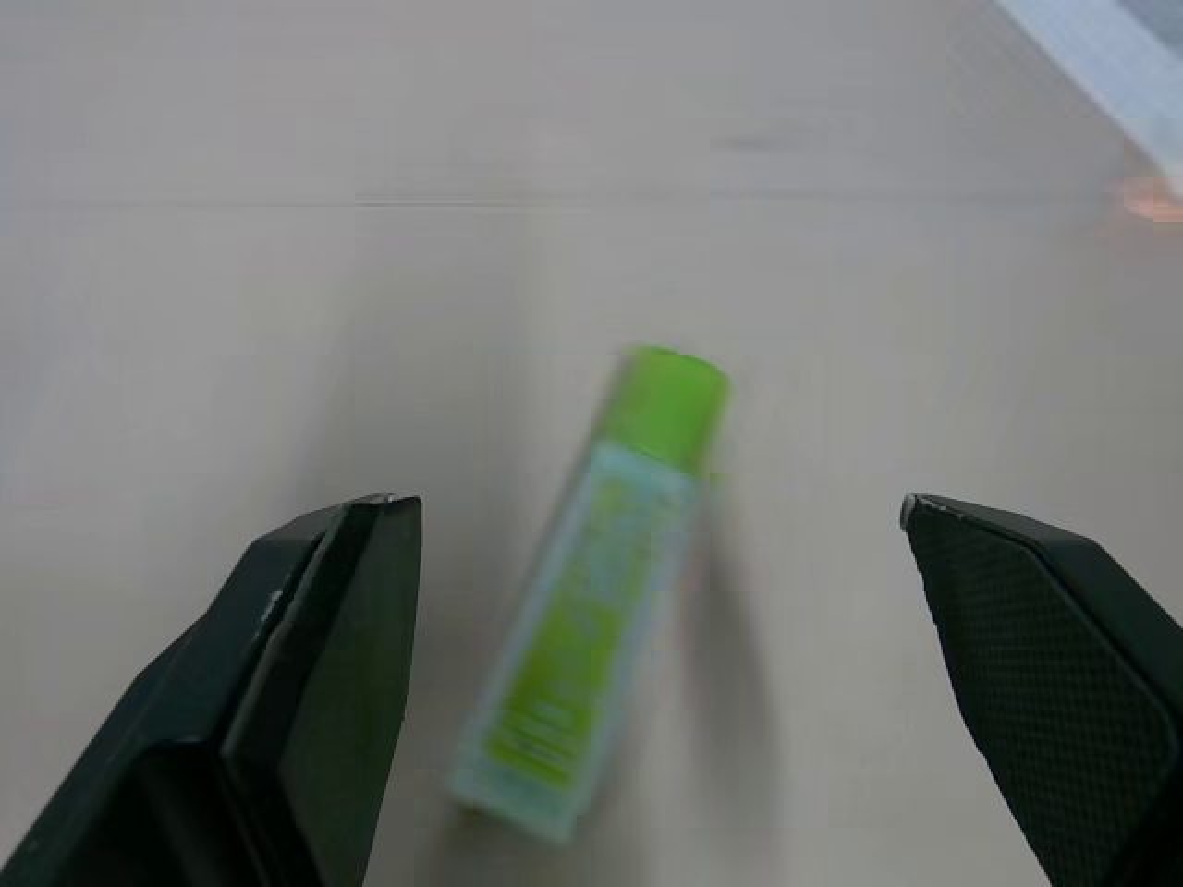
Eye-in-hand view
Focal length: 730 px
Measure the width of the light-green highlighter from the image.
Answer: About 0.027 m.
How wide must the gripper open to fit around the cap?
Answer: Best guess: 0.028 m.
Of the cap and the light-green highlighter, which one is farther from the camera?
Answer: The cap is further away.
